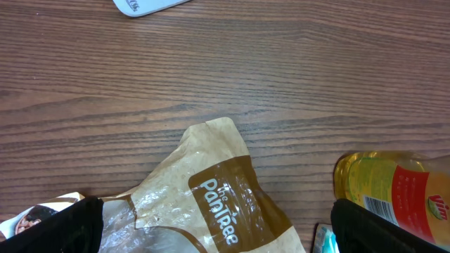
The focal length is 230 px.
the brown snack bag at (202, 209) up/down offset (gripper frame): 6.3 cm down
the brown snack bag at (202, 209) L/R: left
the brown snack bag at (202, 209) camera depth: 17.8 cm
